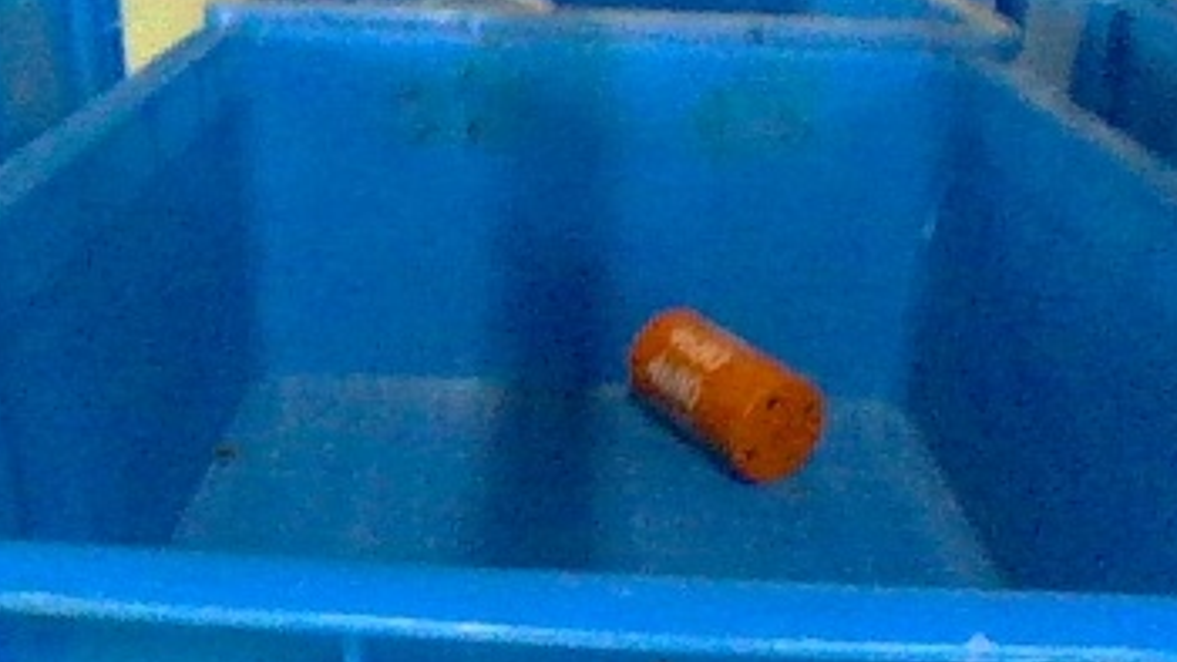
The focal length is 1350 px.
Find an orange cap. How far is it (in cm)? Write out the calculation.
Location: (721, 388)
Endpoints: (633, 343), (812, 450)
Apparent size = √((812 - 633)² + (450 - 343)²) = 209 px
Actual size ≈ 8.7 cm
Depth = focal length × actual size / apparent size = 1350 × 8.7 / 209 = 56.2 cm
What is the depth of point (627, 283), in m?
0.58
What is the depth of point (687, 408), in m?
0.55
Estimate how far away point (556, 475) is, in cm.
53.9
